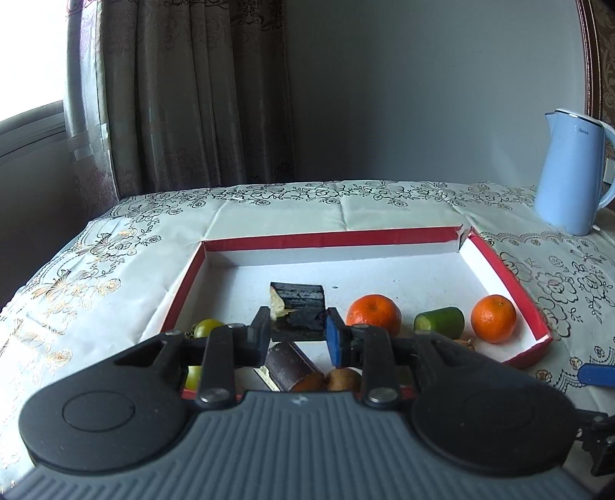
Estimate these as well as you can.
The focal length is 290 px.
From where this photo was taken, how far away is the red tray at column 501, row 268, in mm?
248
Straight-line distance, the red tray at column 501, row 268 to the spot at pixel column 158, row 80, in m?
0.776
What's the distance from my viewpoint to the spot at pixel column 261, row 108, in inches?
42.0
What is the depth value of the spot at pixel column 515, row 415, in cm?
4.2
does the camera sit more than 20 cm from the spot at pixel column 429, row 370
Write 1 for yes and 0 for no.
0
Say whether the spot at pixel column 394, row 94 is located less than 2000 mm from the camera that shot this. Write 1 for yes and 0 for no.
1
